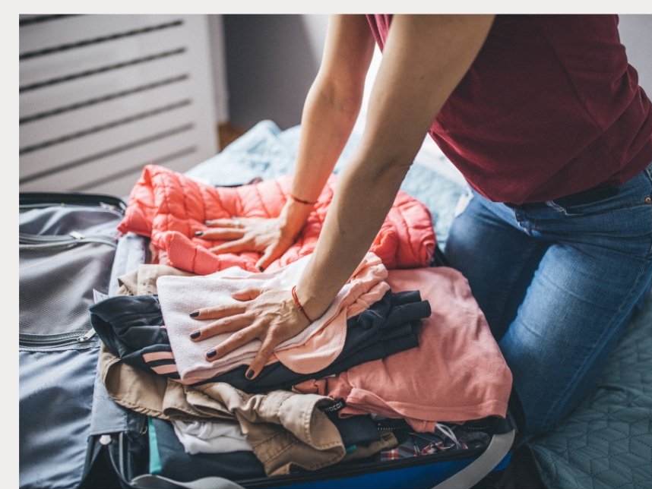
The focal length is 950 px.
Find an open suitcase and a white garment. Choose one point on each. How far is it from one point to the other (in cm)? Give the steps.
Open suitcase: pixel (137, 440), depth ≈ 119.7 cm
White garment: pixel (286, 352), depth ≈ 123.6 cm
Gap across the image ≈ 21.2 cm
Depth gap = 123.6 - 119.7 = 3.9 cm
Straight-line distance = √(gap across the image² + depth gap²) = √(21.2² + 3.9²) = 21.6 cm
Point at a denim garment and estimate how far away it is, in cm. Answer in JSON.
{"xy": [563, 279], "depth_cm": 133.7}
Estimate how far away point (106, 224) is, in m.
1.54
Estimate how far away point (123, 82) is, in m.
2.09
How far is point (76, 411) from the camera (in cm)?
123.3
